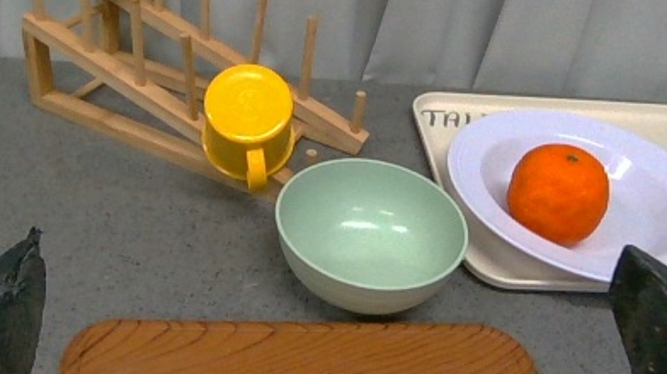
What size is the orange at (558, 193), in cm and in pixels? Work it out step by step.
Actual size ~ 7.5 cm
Edges: (538, 234), (580, 149)
Apparent size = sqrt((580 - 538)**2 + (234 - 149)**2) = 95 px
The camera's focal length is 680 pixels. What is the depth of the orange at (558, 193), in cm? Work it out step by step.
Depth = focal length * actual size / apparent size = 680 * 7.5 / 95 = 53.7 cm
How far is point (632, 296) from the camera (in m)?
0.093
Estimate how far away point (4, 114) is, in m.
0.675
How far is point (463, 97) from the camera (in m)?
0.737
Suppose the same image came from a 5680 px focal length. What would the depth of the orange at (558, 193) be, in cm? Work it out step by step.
Depth = focal length * actual size / apparent size = 5680 * 7.5 / 95 = 448.4 cm
